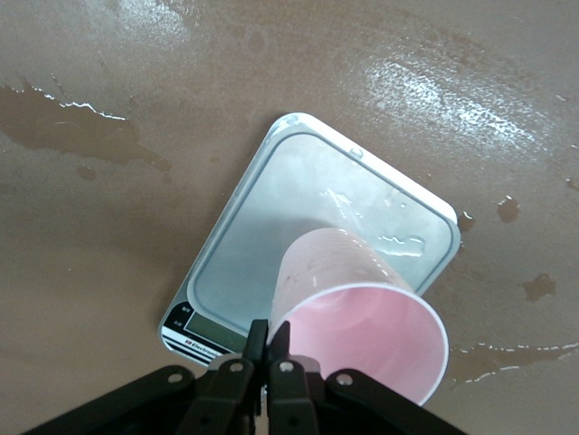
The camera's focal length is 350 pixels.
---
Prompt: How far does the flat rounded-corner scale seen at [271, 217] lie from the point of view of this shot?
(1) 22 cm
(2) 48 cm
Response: (1)

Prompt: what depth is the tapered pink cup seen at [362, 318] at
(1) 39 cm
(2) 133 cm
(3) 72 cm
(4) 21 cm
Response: (4)

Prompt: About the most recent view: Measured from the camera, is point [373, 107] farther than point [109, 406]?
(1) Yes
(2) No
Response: (1)

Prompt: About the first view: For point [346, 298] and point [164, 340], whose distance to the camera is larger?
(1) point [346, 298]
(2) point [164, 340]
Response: (2)

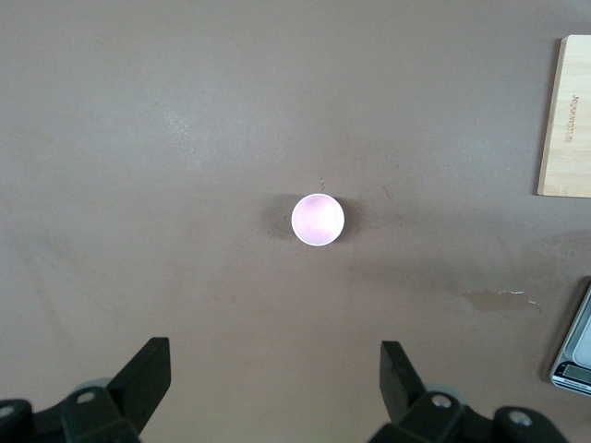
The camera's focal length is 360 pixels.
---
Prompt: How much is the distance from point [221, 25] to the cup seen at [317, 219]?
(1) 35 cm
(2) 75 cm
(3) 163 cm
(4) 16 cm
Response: (1)

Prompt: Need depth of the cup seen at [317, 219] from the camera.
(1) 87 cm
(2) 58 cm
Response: (2)

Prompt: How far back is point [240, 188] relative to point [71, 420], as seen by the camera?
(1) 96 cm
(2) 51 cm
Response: (2)

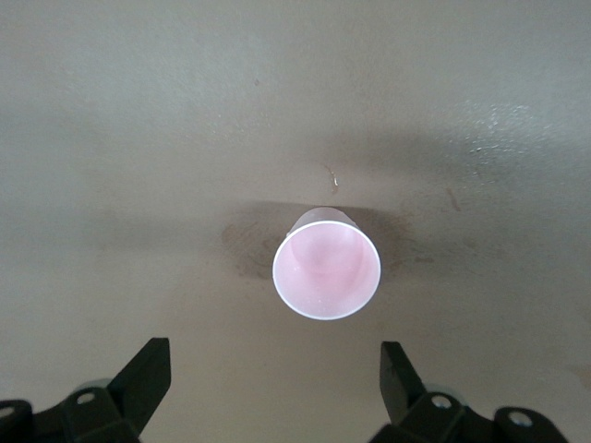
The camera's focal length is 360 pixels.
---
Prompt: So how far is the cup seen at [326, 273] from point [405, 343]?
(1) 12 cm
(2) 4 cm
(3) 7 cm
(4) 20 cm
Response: (1)

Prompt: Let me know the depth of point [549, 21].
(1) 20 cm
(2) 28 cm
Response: (2)

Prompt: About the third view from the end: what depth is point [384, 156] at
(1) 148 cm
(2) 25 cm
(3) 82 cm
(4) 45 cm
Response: (2)

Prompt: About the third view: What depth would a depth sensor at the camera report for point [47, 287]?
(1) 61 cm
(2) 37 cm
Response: (2)

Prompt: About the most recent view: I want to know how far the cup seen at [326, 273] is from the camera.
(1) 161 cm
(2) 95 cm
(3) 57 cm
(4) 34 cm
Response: (4)

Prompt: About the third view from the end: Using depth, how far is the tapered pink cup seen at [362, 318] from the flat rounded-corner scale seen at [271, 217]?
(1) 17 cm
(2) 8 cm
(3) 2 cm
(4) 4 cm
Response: (2)

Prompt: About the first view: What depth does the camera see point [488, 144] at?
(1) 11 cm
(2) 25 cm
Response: (2)

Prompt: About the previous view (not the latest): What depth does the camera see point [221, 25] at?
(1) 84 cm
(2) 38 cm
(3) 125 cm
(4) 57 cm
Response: (4)

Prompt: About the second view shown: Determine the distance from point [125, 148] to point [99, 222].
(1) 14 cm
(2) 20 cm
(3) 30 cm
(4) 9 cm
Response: (1)

